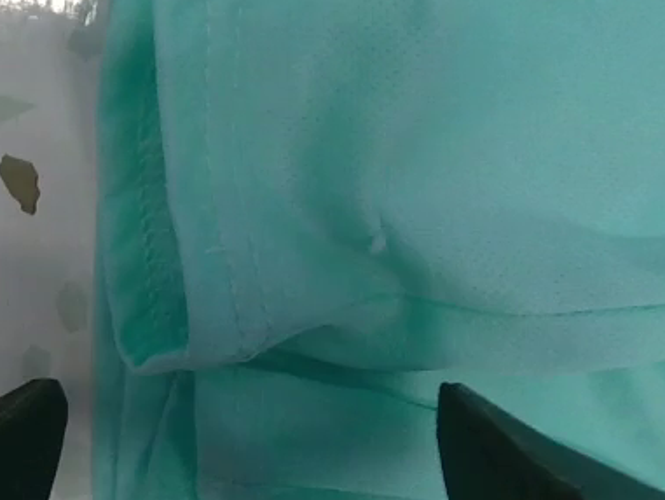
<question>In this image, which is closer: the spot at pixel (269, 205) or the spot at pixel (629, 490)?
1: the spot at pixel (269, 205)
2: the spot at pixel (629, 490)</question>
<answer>2: the spot at pixel (629, 490)</answer>
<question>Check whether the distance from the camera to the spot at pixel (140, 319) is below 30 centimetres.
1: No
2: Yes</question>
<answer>2: Yes</answer>
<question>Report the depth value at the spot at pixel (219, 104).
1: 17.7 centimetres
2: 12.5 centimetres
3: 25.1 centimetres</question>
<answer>2: 12.5 centimetres</answer>
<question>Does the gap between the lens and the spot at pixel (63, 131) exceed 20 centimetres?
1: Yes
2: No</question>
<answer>2: No</answer>
